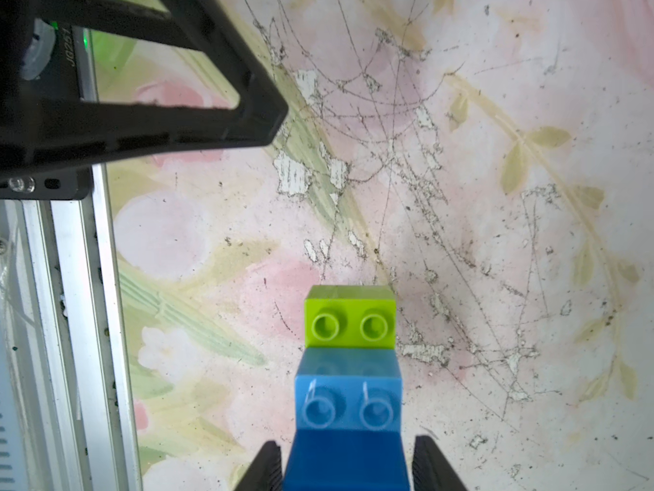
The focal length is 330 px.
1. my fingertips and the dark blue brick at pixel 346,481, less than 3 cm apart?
Yes.
